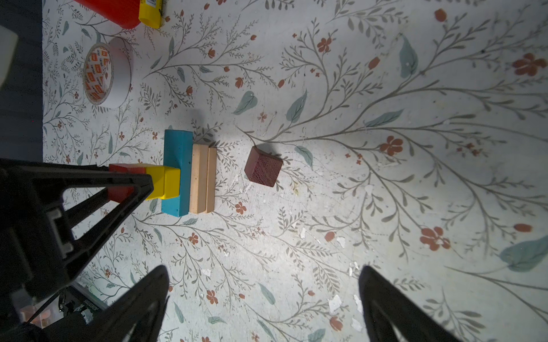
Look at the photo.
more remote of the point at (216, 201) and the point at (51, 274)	the point at (216, 201)
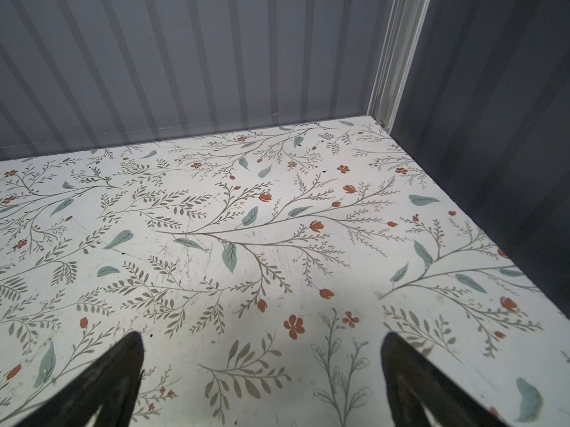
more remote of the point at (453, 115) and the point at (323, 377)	the point at (453, 115)
